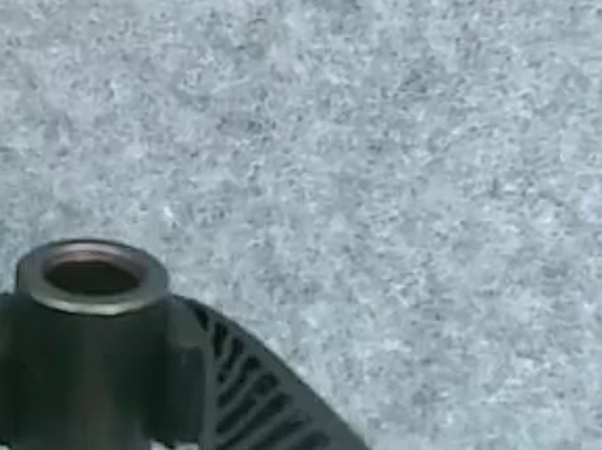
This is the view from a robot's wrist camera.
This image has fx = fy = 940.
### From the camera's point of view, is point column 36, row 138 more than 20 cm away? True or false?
False

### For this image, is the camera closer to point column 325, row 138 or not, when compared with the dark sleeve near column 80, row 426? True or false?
False

